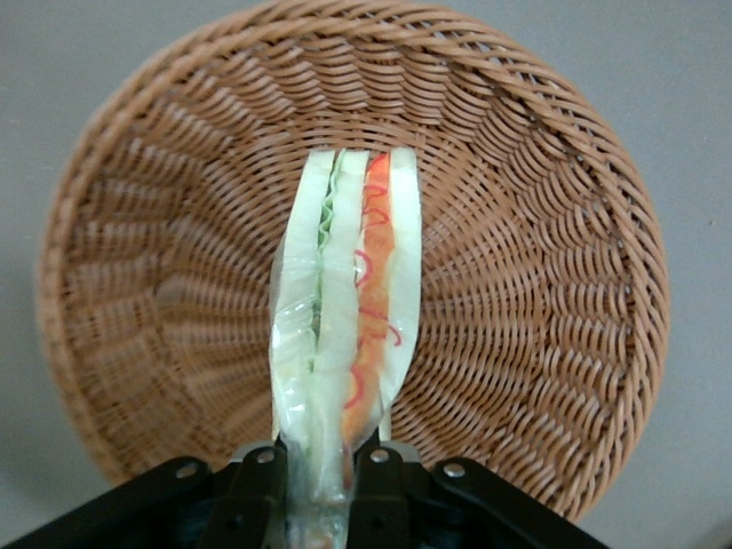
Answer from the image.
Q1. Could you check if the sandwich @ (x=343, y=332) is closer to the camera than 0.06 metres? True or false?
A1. false

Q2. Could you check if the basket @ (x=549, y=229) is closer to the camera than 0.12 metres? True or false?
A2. false

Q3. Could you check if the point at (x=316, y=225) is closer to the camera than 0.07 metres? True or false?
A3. false

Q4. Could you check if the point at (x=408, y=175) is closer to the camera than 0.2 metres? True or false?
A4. true

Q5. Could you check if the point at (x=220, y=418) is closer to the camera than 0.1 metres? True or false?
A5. false

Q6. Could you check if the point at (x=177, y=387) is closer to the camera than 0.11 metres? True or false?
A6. false

